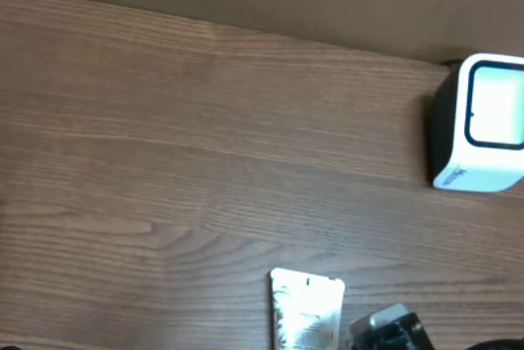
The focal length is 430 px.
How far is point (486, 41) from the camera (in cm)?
49.0
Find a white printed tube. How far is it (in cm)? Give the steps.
Pixel: (307, 293)
Opposite edges: (274, 345), (337, 345)
Apparent size = 337 - 274 = 63 px
True size ~ 6.3 cm
Depth = focal length * true size / apparent size = 430 * 6.3 / 63 = 43.0 cm
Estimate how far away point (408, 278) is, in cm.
44.6
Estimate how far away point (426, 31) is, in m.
0.49
